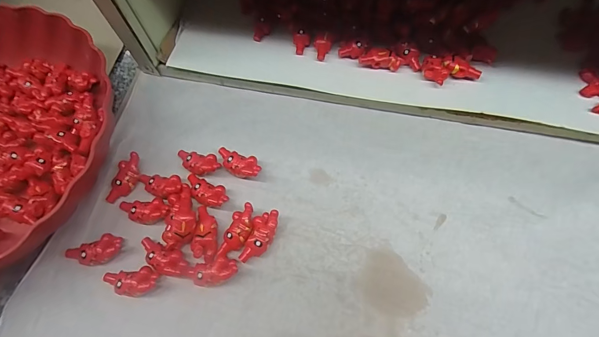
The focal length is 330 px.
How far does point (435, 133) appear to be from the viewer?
0.925 ft

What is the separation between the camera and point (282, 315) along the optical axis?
0.23 metres

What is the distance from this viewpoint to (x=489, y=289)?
9.06 inches

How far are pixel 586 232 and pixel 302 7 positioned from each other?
29.2cm

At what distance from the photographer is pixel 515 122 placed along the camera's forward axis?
271 millimetres

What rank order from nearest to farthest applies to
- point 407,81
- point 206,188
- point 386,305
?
point 386,305, point 206,188, point 407,81

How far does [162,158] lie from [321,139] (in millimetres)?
136

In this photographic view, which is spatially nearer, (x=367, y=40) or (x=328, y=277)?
(x=328, y=277)

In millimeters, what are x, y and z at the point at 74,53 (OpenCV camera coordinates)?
(-207, -105, 306)

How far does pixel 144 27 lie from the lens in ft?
0.92

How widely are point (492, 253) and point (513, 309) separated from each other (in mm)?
38

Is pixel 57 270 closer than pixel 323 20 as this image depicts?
Yes

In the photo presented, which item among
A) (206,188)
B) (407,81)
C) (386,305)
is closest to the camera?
(386,305)

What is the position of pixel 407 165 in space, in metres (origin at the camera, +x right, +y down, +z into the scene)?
(0.089, -0.002, 0.272)

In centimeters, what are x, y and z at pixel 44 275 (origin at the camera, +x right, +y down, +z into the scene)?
(-18.6, 7.8, 24.3)

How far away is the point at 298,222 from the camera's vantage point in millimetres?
258

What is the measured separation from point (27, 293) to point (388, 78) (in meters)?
0.32

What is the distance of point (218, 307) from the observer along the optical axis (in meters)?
0.23

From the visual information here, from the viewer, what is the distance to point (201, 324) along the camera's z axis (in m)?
0.23

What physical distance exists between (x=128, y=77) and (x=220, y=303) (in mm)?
229

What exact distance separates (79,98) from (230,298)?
215mm

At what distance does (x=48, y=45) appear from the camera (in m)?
0.32

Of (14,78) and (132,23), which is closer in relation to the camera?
(132,23)
